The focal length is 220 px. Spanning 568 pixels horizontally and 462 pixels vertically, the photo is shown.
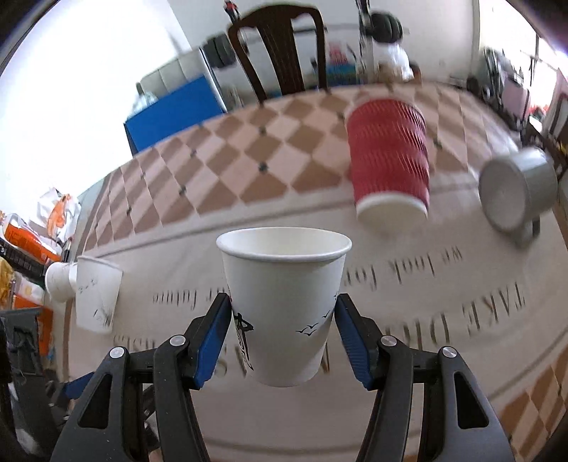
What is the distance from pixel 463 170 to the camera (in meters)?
0.20

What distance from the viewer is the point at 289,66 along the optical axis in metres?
0.78

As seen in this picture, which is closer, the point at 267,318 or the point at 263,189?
the point at 267,318

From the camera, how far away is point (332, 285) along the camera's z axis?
3.71 inches

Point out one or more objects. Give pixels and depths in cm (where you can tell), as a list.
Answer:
- red ribbed cup (388, 164): 14.6 cm
- grey metal mug (516, 190)
- white paper cup (284, 305): 8.7 cm
- dark chair (280, 53): 72.3 cm

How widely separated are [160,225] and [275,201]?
0.16 meters

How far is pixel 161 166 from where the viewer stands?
1.107 feet

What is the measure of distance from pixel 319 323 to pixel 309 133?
26.7cm

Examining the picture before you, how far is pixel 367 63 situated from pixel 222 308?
218.8 centimetres

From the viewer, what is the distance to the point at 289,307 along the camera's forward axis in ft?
0.29

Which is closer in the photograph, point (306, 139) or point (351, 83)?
point (306, 139)

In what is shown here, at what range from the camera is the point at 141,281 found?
0.764 ft

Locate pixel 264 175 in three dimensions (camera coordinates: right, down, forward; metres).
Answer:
(-0.023, -0.082, 0.261)

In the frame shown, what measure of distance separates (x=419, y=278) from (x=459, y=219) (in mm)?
92

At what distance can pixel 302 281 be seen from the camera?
0.277 ft

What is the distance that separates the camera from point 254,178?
0.26 meters

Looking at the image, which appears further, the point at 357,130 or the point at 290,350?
the point at 357,130

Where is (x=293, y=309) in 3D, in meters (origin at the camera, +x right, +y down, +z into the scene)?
(0.004, 0.028, 0.088)
